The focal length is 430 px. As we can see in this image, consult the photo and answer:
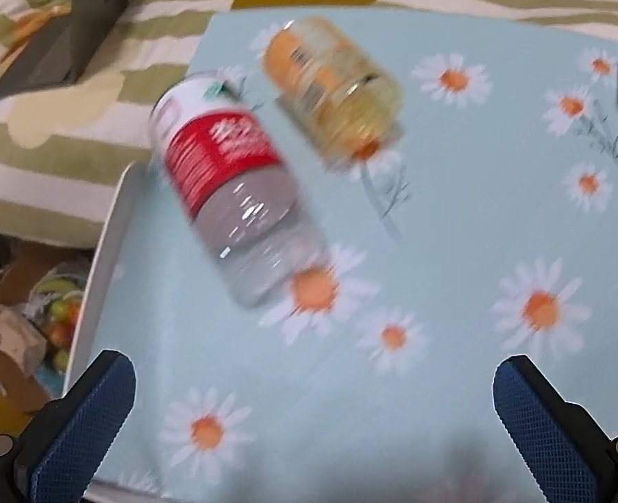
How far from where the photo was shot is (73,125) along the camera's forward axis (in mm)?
598

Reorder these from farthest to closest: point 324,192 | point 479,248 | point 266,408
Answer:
point 324,192 → point 479,248 → point 266,408

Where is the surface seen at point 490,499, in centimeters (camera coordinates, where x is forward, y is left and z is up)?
(18.2, -9.4, -13.1)

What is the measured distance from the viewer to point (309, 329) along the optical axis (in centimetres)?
23.4

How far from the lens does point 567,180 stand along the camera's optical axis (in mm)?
252

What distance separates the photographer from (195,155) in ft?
0.71

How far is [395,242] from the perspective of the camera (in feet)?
0.82

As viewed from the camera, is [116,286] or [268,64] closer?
[116,286]

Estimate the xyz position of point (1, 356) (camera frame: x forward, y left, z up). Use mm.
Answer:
(729, 665, -235)

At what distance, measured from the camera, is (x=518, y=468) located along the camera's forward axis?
0.611 feet

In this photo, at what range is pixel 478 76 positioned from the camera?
294 millimetres

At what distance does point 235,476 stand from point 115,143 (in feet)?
1.78

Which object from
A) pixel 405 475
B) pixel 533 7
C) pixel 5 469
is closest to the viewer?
pixel 5 469

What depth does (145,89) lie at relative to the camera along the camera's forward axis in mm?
596

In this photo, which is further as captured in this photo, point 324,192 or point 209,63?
point 209,63

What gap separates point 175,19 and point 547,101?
25.27 inches

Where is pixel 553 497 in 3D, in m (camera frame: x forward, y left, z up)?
(0.072, -0.054, -0.055)

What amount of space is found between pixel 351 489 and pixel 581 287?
0.18 meters

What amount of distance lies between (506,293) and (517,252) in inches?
1.08

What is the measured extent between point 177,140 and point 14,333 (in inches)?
31.00

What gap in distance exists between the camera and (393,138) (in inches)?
10.95

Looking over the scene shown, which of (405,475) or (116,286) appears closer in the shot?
(405,475)

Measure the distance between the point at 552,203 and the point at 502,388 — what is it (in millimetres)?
191
